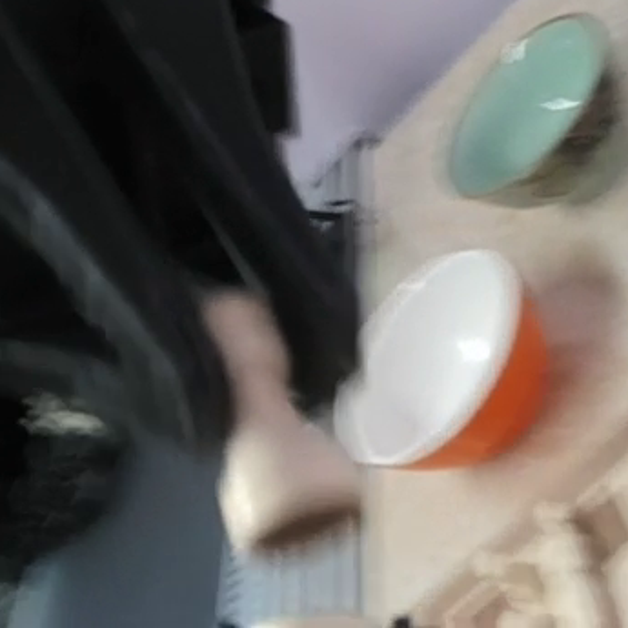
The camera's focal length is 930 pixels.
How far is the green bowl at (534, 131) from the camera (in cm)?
49.9
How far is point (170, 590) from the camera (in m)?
0.622
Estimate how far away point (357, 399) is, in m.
0.490
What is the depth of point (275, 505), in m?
0.096
